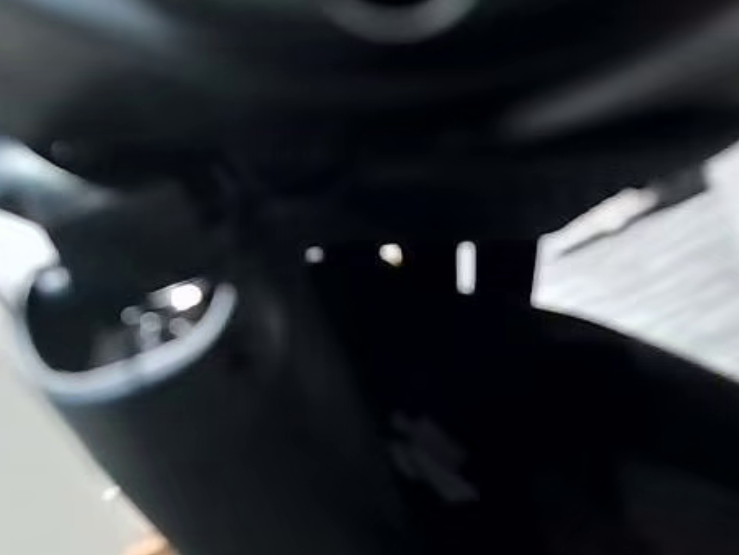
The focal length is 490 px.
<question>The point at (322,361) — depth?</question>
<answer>0.072 metres or so.</answer>
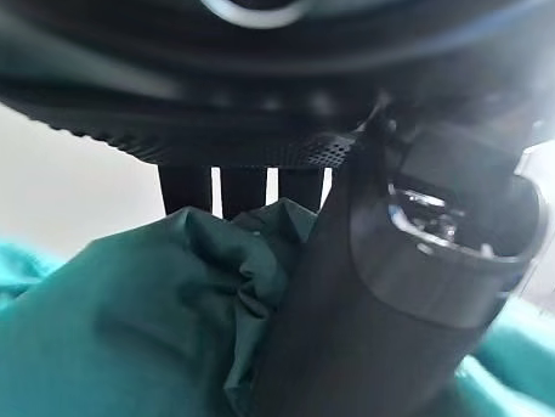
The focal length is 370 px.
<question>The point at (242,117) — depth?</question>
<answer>0.062 metres or so.</answer>
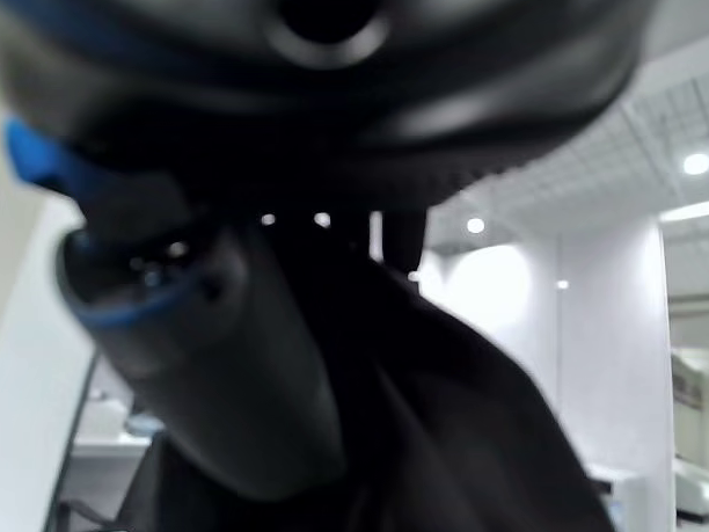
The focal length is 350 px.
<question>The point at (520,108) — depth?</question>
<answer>0.055 metres or so.</answer>
